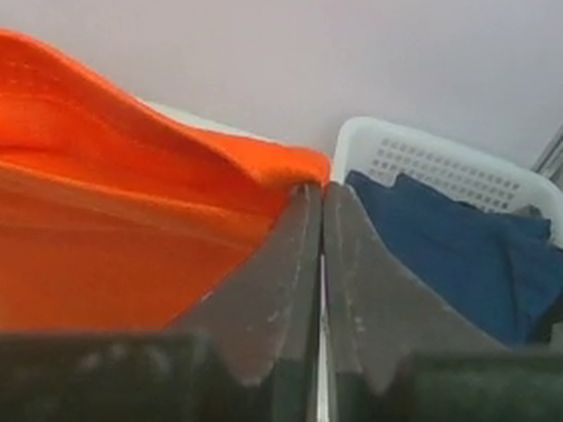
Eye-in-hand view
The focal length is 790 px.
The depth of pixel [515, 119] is 83.6 cm.
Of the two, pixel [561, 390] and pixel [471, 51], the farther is pixel [471, 51].
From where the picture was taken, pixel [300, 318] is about 8.5 cm away.
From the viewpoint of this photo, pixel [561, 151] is 84.2 cm away.
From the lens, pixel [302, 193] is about 13.5 cm away.
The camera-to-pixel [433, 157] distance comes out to 85.2 cm.
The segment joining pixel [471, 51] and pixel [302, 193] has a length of 69.4 cm.
